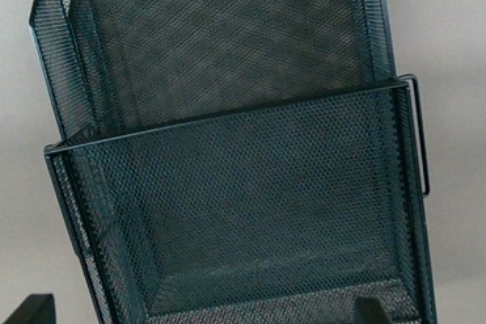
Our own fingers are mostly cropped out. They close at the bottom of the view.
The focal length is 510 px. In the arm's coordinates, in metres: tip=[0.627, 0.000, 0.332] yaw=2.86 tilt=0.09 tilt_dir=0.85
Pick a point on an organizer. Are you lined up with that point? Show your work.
Organizer: at (237, 163)
Going straight down, the gripper lands at: (241, 118)
Offset right in the picture ≈ -0.004 m
Offset up in the picture ≈ -0.043 m
Picture right, in the arm's axes = (cos(yaw), sin(yaw)) = (cos(2.86), sin(2.86)) = (-0.961, 0.278)
Picture up, in the arm's axes = (-sin(yaw), cos(yaw)) = (-0.278, -0.961)
Move = offset right × picture right + offset up × picture up = -0.004 × (-0.961, 0.278) + (-0.043) × (-0.278, -0.961) = (0.016, 0.040) m
New position = tip + move = (0.627, 0.000) + (0.016, 0.040) = (0.643, 0.040) m
Distance to move = √(0.016² + 0.040²) = 0.043 m
Lined up (within 0.02 m)? 0.043 ≥ 0.02, so no
